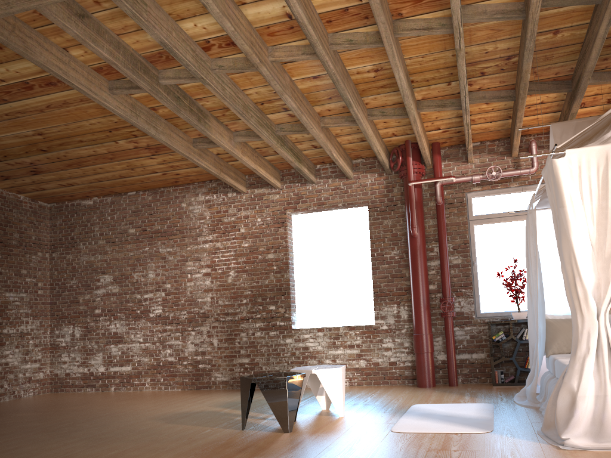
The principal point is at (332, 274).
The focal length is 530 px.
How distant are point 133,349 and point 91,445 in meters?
4.41

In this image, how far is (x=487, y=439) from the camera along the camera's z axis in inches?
156

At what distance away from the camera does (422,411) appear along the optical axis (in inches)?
208

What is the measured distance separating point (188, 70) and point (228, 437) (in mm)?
3299

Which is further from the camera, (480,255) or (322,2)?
(480,255)

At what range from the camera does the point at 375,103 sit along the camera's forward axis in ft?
20.1

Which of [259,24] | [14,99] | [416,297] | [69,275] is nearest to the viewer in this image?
[259,24]

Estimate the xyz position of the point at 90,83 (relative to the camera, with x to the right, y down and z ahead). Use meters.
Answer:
(-2.35, -1.86, 5.13)

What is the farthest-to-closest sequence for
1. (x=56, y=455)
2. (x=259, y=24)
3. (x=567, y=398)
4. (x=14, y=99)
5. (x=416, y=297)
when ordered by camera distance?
(x=416, y=297), (x=14, y=99), (x=259, y=24), (x=56, y=455), (x=567, y=398)

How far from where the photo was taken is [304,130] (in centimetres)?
658

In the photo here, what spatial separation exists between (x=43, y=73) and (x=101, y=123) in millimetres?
1158

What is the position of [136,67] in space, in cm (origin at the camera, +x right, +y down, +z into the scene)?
(-181, -192, 488)

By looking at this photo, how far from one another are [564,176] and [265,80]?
322cm

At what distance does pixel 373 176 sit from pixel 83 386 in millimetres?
6041

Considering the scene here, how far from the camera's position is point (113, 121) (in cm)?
631

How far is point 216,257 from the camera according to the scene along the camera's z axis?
27.8 feet

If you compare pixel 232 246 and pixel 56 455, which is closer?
pixel 56 455

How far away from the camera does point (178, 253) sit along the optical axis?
8681 millimetres

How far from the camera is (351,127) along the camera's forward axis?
6.79 metres

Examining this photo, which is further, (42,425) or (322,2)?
(42,425)

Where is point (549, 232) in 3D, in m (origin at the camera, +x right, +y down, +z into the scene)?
(2.44, -0.47, 5.91)

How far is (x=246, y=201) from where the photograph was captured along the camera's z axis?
27.6 feet

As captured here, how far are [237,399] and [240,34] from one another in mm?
4557
